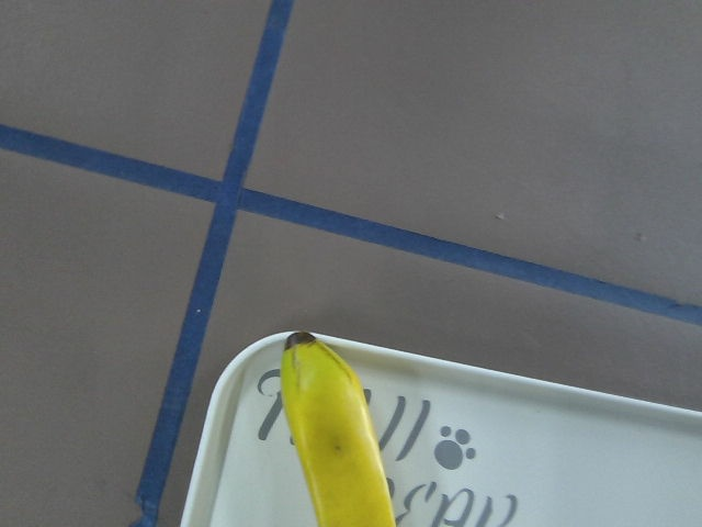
viewer distance to the spot at column 250, row 399: 21.6 centimetres
range to the spot at column 491, row 225: 24.7 centimetres
the spot at column 415, row 63–the spot at column 394, row 492 distance: 19.9 centimetres
estimated depth of the spot at column 166, row 171: 22.1 centimetres
distance from camera to the spot at column 394, row 492: 22.3 centimetres
